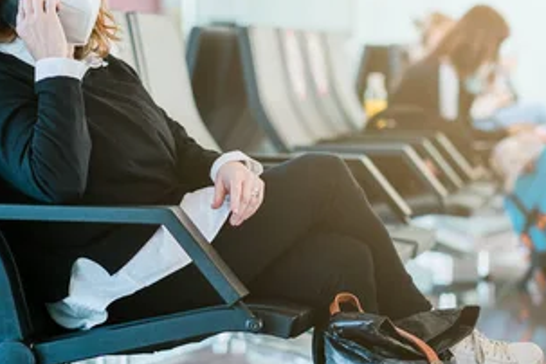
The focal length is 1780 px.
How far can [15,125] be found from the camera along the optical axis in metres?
2.89

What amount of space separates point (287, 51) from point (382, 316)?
10.0ft

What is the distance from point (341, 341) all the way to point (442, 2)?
1005 centimetres

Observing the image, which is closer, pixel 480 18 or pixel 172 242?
pixel 172 242

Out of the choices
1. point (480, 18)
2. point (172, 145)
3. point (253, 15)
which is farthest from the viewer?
point (253, 15)

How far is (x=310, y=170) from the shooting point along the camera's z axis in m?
3.08

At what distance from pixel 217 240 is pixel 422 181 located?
2.12m

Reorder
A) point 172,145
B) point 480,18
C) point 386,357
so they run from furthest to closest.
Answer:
point 480,18
point 172,145
point 386,357

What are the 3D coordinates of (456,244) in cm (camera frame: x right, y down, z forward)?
(71, 24, 689)

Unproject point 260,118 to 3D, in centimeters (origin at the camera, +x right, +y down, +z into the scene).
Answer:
(-4, -19, 522)

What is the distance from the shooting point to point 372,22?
12.8 m

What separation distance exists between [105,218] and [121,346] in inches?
9.2

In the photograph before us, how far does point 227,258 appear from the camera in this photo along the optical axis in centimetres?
302

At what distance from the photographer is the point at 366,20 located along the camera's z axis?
12846 mm

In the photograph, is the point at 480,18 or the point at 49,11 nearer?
the point at 49,11

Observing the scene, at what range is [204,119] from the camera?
5.44 metres

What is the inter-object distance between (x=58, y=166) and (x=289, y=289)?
47cm

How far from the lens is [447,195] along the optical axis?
5857 mm

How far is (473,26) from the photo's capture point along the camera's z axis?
6.83 metres

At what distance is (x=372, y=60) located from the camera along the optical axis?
26.9ft

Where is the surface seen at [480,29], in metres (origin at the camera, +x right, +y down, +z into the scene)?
(0.79, -0.58, 6.82)

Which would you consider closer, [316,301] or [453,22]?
[316,301]

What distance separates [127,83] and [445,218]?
367 cm
